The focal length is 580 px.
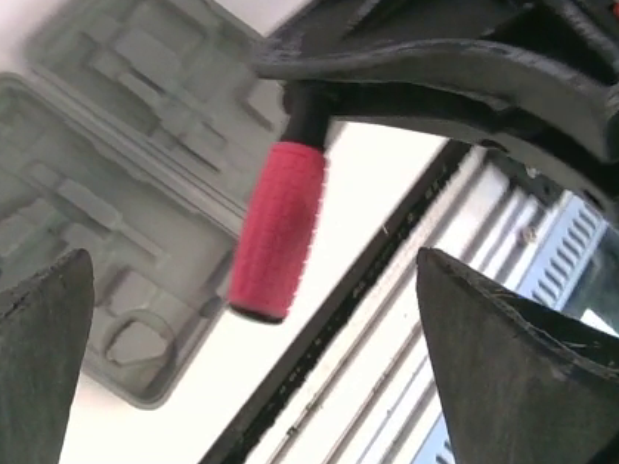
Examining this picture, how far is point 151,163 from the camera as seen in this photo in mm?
360

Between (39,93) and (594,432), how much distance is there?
13.94 inches

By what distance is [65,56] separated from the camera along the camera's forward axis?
36.8cm

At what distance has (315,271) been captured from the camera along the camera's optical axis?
15.91 inches

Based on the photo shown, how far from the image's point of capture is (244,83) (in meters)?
0.408

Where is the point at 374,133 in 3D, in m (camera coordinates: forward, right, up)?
(0.447, 0.050, 0.076)

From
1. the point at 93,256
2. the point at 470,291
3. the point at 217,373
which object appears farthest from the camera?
the point at 217,373

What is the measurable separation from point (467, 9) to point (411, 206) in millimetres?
296

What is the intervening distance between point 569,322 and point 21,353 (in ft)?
0.313

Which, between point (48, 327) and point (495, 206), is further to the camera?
point (495, 206)

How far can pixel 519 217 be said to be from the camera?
472 mm

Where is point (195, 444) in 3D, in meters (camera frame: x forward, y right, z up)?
(0.351, -0.069, -0.128)

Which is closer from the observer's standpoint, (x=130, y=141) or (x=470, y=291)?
(x=470, y=291)

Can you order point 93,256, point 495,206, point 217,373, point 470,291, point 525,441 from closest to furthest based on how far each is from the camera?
1. point 525,441
2. point 470,291
3. point 93,256
4. point 217,373
5. point 495,206

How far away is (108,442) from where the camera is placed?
0.334 metres

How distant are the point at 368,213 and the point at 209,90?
146mm

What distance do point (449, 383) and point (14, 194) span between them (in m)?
0.304

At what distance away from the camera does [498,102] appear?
0.513 ft

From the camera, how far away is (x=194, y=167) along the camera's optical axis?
372 millimetres

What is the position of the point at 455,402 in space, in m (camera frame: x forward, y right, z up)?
(0.127, 0.031, -0.036)

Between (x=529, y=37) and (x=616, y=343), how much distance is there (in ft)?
0.262

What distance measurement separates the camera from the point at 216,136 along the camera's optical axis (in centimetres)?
39.1

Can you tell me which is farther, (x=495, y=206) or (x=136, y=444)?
(x=495, y=206)
